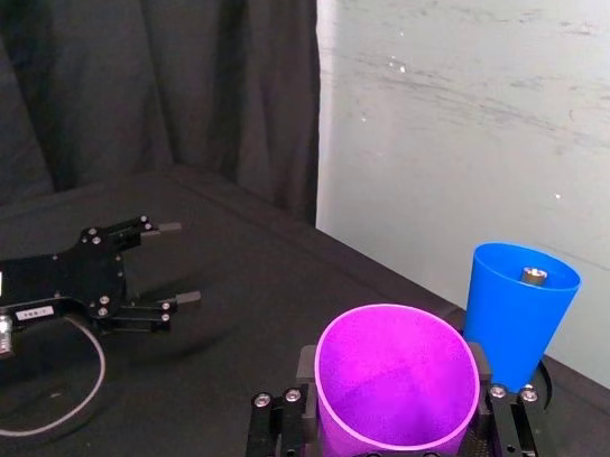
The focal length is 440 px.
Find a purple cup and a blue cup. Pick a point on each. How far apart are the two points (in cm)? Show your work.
Purple cup: at (395, 371), depth ≈ 17.3 cm
Blue cup: at (514, 315), depth ≈ 24.6 cm
Difference in the image plane ≈ 7.3 cm
Depth difference = 24.6 - 17.3 = 7.3 cm
Straight-line distance = sqrt(difference in the image plane^2 + depth difference^2) = sqrt(7.3^2 + 7.3^2) = 10.3 cm
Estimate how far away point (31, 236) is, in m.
0.585
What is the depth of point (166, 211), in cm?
66.7
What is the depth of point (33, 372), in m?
0.392
